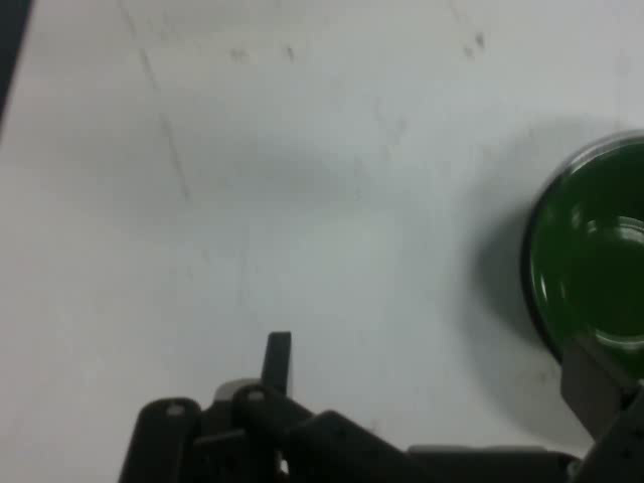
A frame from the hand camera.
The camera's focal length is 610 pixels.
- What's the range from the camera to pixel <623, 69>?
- 40.0 cm.
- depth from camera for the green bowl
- 37.0 cm.
